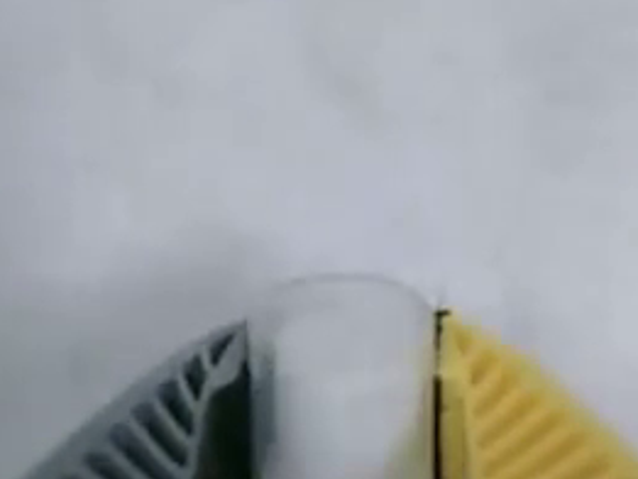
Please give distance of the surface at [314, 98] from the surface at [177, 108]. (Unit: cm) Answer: 1.9 centimetres.
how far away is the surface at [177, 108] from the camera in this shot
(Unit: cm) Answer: 15.0 centimetres.
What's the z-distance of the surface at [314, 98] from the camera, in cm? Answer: 14.6 centimetres.
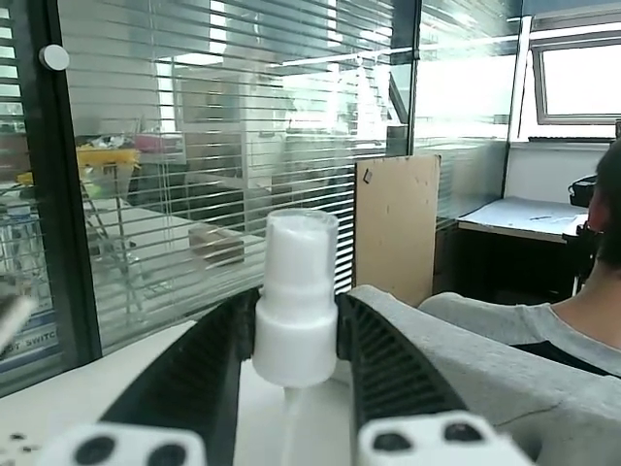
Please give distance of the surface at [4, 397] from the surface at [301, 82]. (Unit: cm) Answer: 71.0 centimetres.
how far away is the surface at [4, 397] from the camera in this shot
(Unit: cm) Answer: 55.4 centimetres.
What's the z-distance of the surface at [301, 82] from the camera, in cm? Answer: 88.1 centimetres.
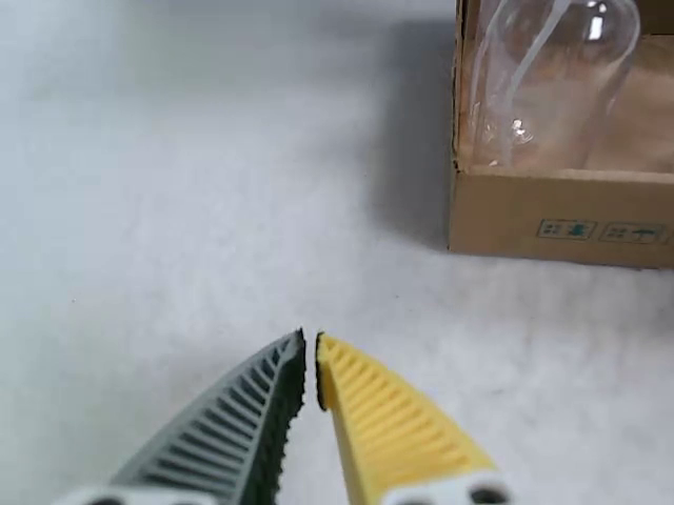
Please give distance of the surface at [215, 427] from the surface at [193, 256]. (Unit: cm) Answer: 14.3 centimetres.
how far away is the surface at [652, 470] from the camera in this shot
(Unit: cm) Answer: 15.8 centimetres.
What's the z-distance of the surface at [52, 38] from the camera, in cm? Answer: 33.4 centimetres.
